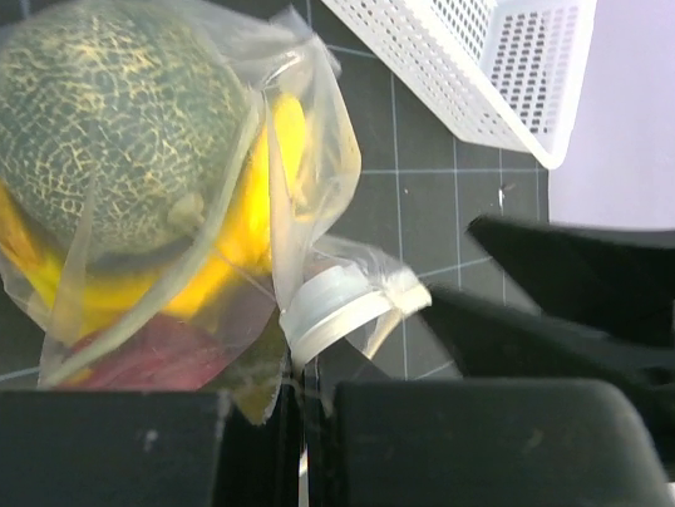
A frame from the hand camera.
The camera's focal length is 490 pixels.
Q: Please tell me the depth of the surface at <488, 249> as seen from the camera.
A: 236 mm.
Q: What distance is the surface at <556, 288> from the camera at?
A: Looks like 227 mm.
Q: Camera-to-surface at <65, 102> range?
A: 197 mm from the camera.
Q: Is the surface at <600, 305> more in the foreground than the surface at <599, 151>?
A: Yep.
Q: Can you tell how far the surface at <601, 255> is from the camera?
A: 212 mm or so.
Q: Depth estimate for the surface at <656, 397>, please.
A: I'd estimate 140 mm.
